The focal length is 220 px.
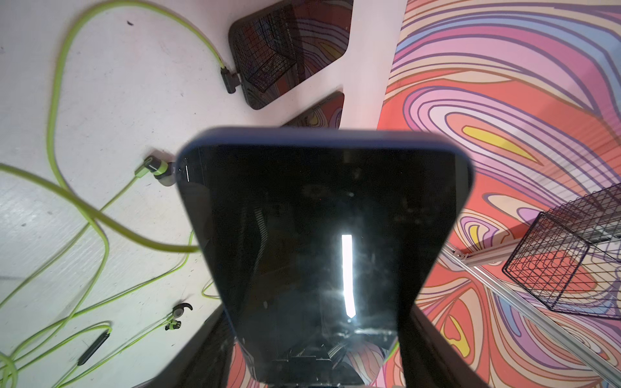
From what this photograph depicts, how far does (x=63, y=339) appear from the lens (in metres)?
0.20

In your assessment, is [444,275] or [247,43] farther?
[444,275]

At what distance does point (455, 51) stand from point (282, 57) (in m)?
0.34

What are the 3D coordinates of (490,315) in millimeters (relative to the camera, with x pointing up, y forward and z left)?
(-392, 726, -601)

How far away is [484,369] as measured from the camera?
2.181ft

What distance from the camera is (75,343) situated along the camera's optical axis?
21.7cm

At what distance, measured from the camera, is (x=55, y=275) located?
165 mm

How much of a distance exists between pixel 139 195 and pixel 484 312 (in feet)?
3.25

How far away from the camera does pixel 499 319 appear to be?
0.72 m

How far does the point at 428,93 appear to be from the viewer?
46.1 centimetres

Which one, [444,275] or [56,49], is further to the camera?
[444,275]

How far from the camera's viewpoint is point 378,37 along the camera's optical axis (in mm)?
326

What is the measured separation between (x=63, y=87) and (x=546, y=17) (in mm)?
495

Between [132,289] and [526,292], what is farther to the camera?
[526,292]

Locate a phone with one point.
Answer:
(322,217)

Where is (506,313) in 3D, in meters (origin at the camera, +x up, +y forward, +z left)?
(-0.387, 0.726, -0.655)

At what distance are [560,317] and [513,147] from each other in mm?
609

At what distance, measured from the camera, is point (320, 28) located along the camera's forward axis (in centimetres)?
21.8
